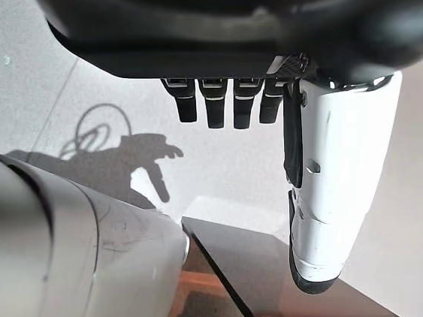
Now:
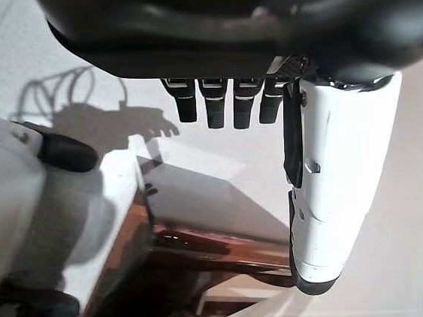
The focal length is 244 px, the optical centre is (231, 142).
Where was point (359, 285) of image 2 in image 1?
out of view
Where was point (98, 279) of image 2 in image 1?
out of view
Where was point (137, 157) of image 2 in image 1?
[182, 217]
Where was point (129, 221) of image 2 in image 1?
[179, 291]
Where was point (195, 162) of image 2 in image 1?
[238, 218]
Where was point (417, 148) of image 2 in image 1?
out of view
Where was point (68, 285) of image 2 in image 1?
out of view
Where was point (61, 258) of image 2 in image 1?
out of view
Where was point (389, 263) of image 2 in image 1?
out of view
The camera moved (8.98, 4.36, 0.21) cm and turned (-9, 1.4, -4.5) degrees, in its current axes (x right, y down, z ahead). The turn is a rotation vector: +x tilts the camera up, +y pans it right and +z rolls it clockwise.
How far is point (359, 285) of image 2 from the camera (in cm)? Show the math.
Same point in image 1: out of view, so can't triangulate
Estimated depth ≈ 99.9 cm
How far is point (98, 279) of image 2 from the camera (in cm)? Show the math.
Same point in image 1: out of view, so can't triangulate
Estimated depth ≈ 56.0 cm
